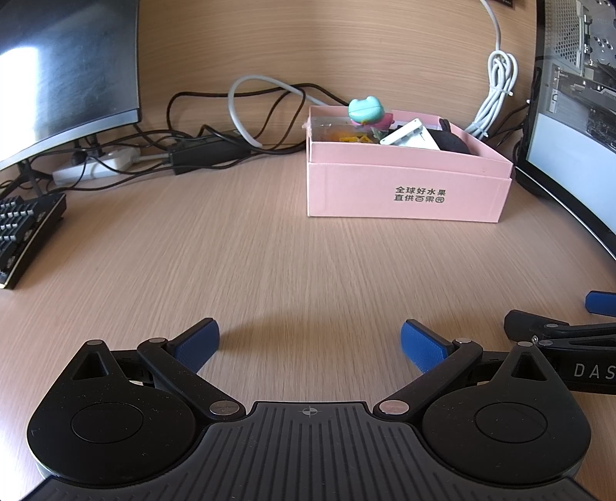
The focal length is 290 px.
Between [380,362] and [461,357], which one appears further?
[380,362]

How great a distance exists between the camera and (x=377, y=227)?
243 mm

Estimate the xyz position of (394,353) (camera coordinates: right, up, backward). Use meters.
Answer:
(0.047, -0.052, -0.147)

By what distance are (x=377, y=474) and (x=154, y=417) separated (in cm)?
5.0

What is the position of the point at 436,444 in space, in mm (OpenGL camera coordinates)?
(27, -39, -47)

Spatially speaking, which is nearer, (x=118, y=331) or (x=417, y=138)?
(x=118, y=331)

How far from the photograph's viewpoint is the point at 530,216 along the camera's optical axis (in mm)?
271

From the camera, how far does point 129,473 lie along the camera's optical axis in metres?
0.036

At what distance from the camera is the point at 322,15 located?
0.298 metres

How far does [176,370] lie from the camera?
7.5 centimetres

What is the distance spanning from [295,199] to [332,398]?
0.198 metres

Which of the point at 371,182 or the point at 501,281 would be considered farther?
the point at 371,182

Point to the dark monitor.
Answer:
(65,69)

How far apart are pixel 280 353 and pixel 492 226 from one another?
0.238 m

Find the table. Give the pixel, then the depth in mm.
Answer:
[270,246], 222 mm

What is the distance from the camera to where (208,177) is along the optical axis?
1.085 feet

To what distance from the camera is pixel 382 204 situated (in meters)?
0.244

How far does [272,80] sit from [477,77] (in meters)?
0.321

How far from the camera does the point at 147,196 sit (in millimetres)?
299
